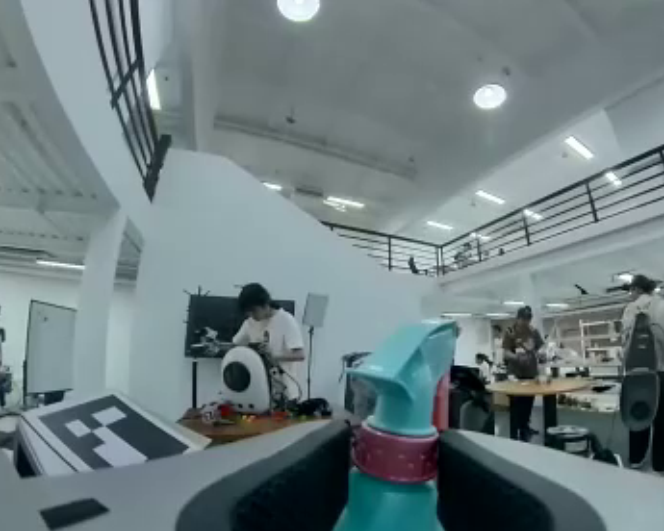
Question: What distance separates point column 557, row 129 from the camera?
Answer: 357.5 cm.

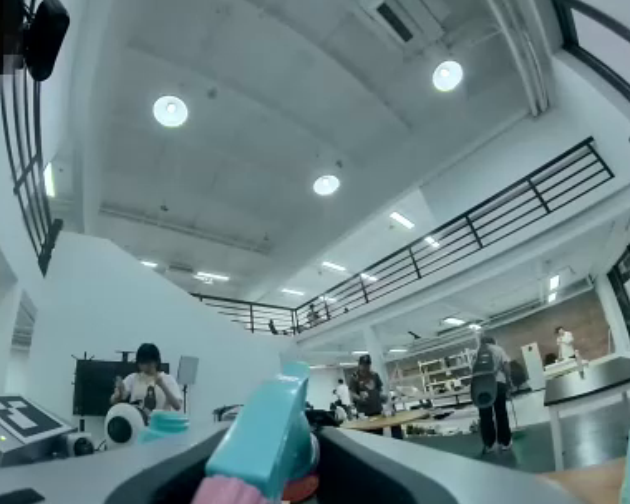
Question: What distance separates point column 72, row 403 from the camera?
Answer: 161.3 cm.

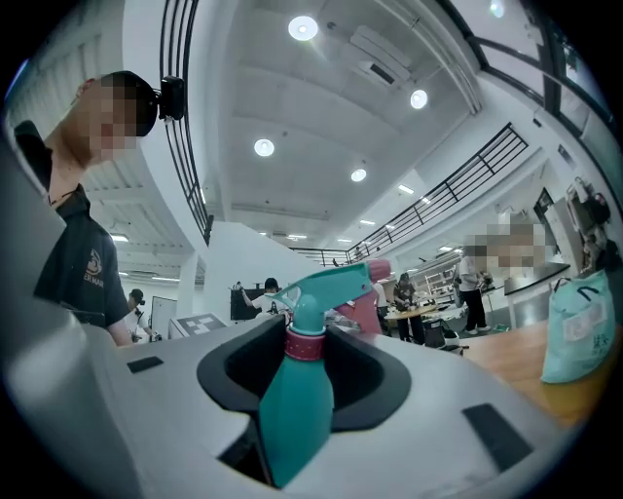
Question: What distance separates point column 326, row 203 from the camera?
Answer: 523.1 cm.

